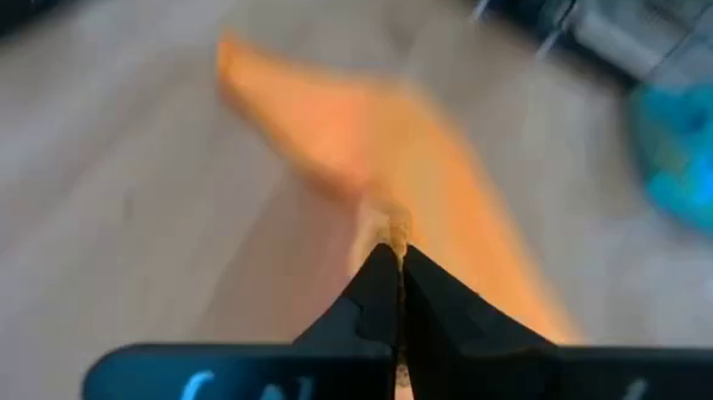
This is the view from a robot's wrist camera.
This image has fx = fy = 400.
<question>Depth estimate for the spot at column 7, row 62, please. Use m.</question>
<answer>About 0.230 metres.</answer>
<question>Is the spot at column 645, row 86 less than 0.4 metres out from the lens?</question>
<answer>No</answer>
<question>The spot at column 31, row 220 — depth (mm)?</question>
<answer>It's about 191 millimetres away.</answer>
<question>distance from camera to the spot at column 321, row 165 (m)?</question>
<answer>Around 0.281 metres.</answer>
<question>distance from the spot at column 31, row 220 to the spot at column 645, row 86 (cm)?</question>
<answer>Around 65.3 centimetres, point to point.</answer>
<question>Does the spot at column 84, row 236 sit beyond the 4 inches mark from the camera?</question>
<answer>Yes</answer>
